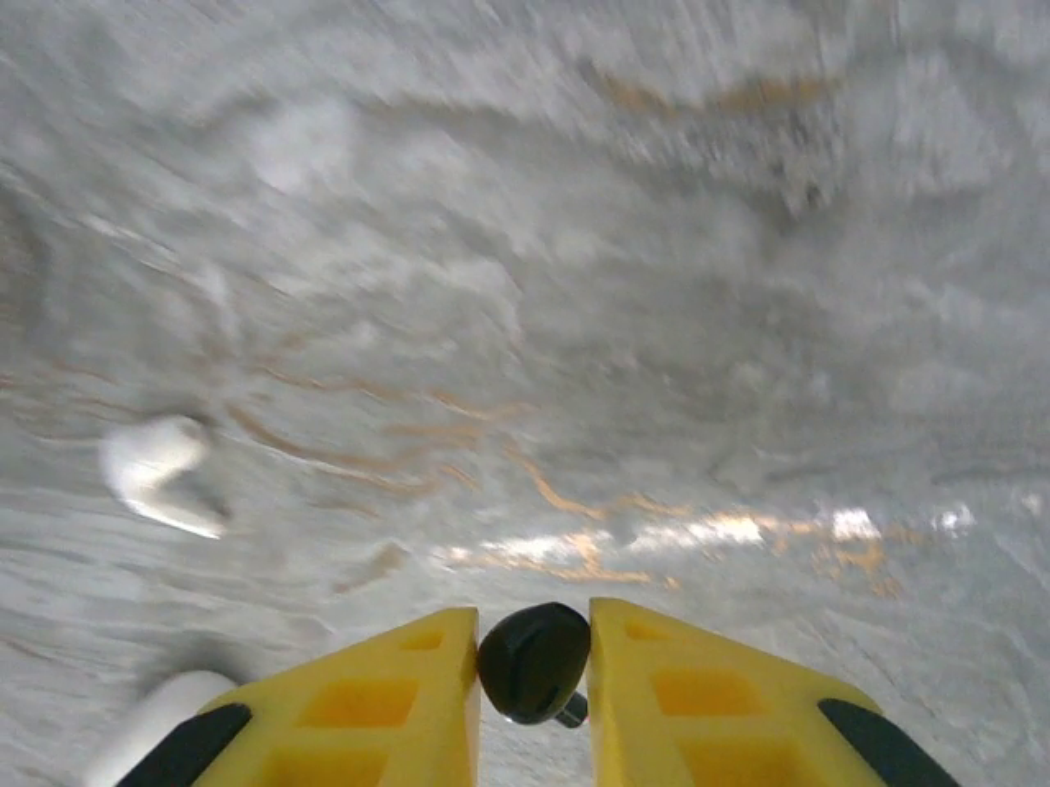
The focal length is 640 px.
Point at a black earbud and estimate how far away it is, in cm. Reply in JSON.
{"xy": [534, 655], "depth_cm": 8.9}
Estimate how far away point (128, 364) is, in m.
0.151
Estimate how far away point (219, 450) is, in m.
0.151
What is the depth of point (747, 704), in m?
0.068
